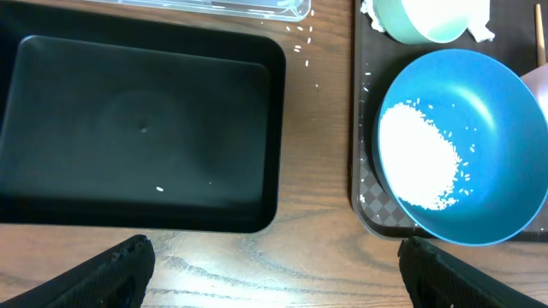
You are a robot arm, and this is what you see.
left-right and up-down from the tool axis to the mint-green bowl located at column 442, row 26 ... 192 millimetres right, 66 millimetres up
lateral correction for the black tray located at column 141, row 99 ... Left
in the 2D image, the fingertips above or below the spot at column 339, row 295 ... Above
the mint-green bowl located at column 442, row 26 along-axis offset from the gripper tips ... 283 millimetres
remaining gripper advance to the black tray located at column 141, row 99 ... 200 millimetres
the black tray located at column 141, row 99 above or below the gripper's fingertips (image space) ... Above
